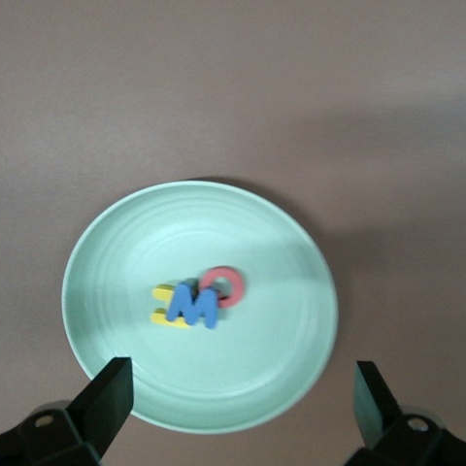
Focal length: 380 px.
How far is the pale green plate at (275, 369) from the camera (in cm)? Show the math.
Real size ≈ 19.9 cm
Edges: (95, 219), (306, 393)
Size in the image = sqrt((306 - 95)^2 + (393 - 219)^2) = 273 px
Depth = focal length * real size / size in the image = 380 * 19.9 / 273 = 27.7 cm
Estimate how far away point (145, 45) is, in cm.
25.5
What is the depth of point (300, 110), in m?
0.264
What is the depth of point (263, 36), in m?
0.253
